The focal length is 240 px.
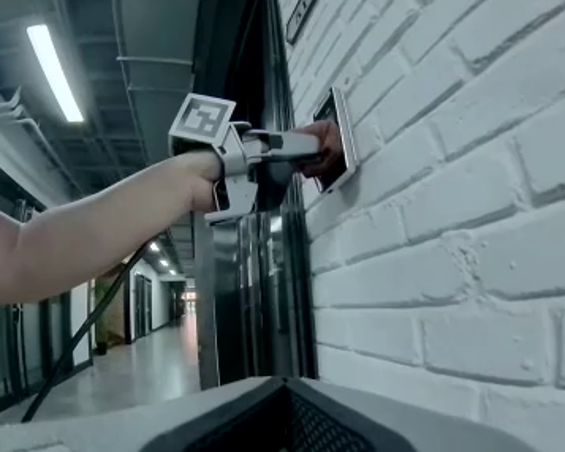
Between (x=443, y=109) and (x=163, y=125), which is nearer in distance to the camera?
(x=443, y=109)

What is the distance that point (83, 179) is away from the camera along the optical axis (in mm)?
3308

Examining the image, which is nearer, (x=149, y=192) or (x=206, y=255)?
(x=149, y=192)

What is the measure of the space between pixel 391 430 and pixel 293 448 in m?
0.05

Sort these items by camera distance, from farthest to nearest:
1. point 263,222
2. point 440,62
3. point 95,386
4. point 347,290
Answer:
point 95,386
point 263,222
point 347,290
point 440,62

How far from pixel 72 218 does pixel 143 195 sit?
0.275ft

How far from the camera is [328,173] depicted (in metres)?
0.34

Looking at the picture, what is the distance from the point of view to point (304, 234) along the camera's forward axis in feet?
1.52

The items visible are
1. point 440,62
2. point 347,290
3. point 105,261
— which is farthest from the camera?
point 347,290

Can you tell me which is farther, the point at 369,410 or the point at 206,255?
the point at 206,255

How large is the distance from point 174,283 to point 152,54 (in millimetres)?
3160

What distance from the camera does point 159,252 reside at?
3583mm

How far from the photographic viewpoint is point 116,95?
7.271ft

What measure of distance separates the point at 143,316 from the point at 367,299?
4.52 meters

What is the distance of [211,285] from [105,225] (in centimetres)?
224.5

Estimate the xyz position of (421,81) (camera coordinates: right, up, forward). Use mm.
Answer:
(146, 159, 219)

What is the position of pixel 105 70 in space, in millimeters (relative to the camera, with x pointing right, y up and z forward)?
(-1751, 1604, 1896)

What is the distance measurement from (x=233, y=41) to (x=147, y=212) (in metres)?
2.39

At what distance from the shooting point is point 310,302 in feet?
1.38

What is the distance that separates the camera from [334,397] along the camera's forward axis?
0.276 ft

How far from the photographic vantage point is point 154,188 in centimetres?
25.3

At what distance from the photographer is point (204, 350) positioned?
2091mm

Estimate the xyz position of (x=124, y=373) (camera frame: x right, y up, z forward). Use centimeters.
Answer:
(-232.0, -207.5, 269.5)
